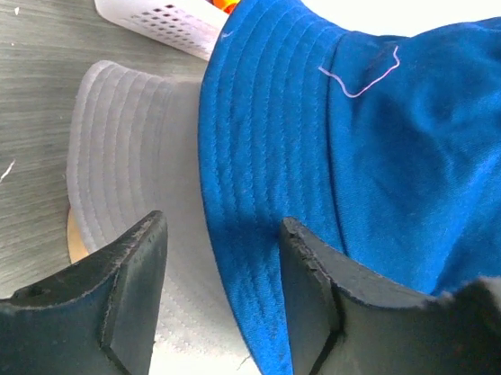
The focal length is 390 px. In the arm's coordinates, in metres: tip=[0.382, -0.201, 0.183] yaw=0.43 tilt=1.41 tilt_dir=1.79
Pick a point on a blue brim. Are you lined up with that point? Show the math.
Blue brim: at (250, 165)
Spot straight below the gripper: (214, 223)
Error right in the image ≈ 0.005 m
Error up in the image ≈ 0.023 m
Image right, in the arm's axes = (cos(yaw), sin(yaw)) = (cos(0.43), sin(0.43)) = (0.909, 0.417)
Image up, in the arm's axes = (-sin(yaw), cos(yaw)) = (-0.417, 0.909)
Move = error right · image right + error up · image up = 0.005 · (0.909, 0.417) + 0.023 · (-0.417, 0.909) = (-0.005, 0.023) m
Target = tip + move = (0.382, -0.201) + (-0.005, 0.023) = (0.377, -0.178) m
Length of the move = √((-0.005)² + 0.023²) = 0.024 m
Lined up (within 0.02 m)? 0.024 ≥ 0.02, so no
